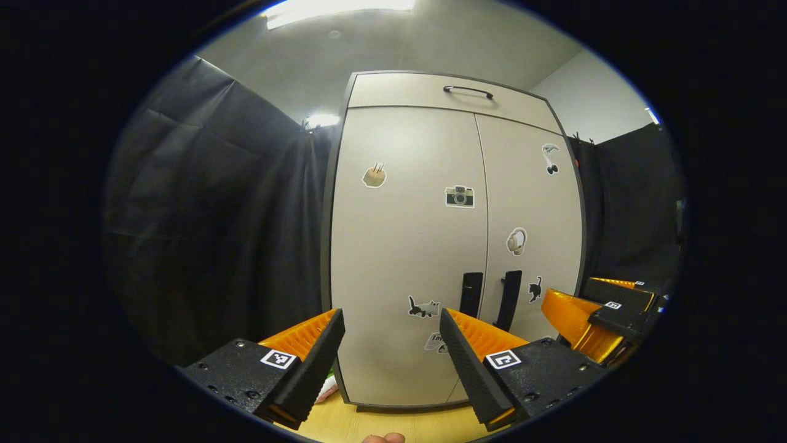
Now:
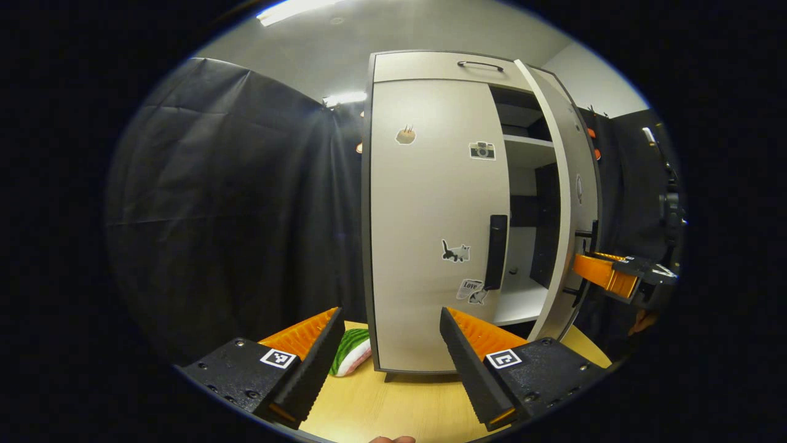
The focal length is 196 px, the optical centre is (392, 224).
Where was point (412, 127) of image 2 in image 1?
[383, 166]
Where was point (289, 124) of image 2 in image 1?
[264, 145]
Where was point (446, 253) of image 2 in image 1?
[413, 309]
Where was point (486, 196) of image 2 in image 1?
[460, 251]
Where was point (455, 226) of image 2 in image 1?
[423, 282]
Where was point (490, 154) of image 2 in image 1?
[469, 200]
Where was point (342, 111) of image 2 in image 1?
[320, 134]
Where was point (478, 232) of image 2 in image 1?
[449, 289]
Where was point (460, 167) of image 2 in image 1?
[433, 217]
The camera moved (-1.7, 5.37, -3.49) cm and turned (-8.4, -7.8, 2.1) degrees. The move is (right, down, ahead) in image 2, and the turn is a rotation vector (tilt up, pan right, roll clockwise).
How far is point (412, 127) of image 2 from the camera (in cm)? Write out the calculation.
In image 1: (383, 166)
Lens distortion: too large to triangulate
Depth by eye ≈ 32.2 cm
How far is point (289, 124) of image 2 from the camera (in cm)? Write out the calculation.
In image 1: (264, 145)
Lens distortion: too large to triangulate
Depth by eye ≈ 74.8 cm
